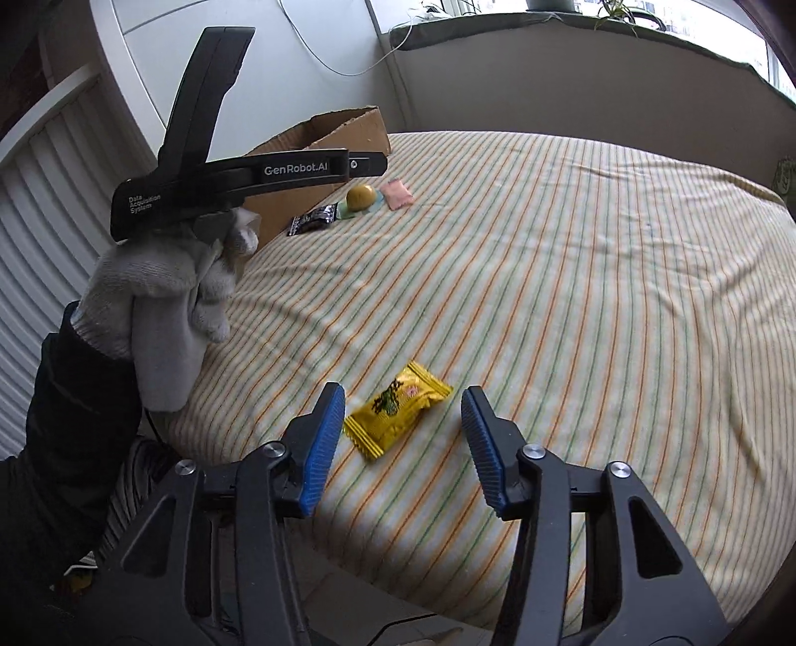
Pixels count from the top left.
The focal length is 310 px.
The width of the yellow packet near [374, 427] is 0.021 m.
When the box near [357, 128] and the yellow packet near [374, 427] are compared by camera distance, the farther is the box.
